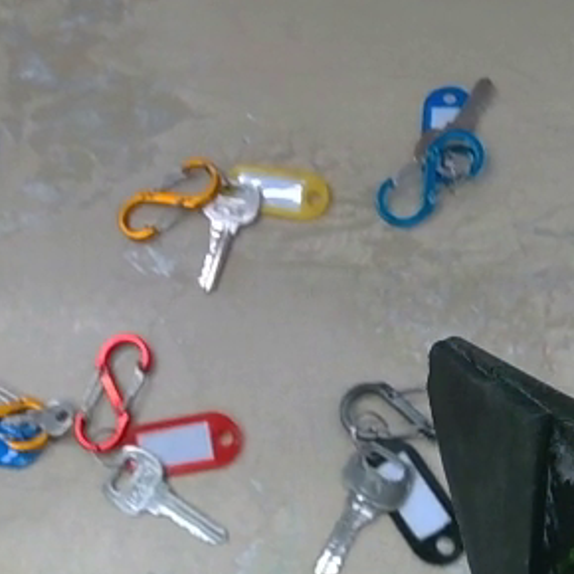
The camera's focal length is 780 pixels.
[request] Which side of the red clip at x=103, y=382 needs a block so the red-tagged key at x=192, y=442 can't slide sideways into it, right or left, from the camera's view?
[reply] Right.
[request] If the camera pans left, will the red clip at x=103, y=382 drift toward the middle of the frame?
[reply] Yes.
